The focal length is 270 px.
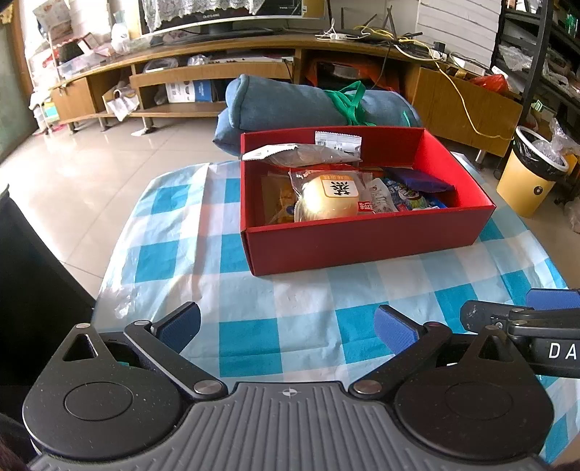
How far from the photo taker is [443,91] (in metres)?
0.680

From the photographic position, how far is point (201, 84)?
906 mm

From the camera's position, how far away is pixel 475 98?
64.8 centimetres

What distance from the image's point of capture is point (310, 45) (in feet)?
2.315

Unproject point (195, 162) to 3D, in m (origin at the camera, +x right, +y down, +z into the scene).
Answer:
(-0.332, -0.293, 0.882)

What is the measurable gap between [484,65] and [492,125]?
353mm

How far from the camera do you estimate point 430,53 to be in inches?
27.64

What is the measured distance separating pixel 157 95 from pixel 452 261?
125.7 centimetres

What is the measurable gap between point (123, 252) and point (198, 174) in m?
0.165

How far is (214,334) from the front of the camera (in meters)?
0.240

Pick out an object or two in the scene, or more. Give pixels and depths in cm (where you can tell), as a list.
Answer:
- yellow cord (465, 105)
- yellow bin (525, 180)
- checked bench (275, 308): 25.7 cm
- tabletop (174, 225): 32.9 cm
- rolled-up blue cushion (290, 105): 38.3 cm
- TV (217, 14)

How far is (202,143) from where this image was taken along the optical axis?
3.189ft

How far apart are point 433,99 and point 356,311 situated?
32.64 inches

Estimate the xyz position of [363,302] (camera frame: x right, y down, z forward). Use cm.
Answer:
(7.3, 5.6, 25.9)

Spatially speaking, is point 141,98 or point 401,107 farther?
point 141,98

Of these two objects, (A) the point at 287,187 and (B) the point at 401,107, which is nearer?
(A) the point at 287,187

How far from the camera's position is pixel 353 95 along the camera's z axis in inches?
19.66
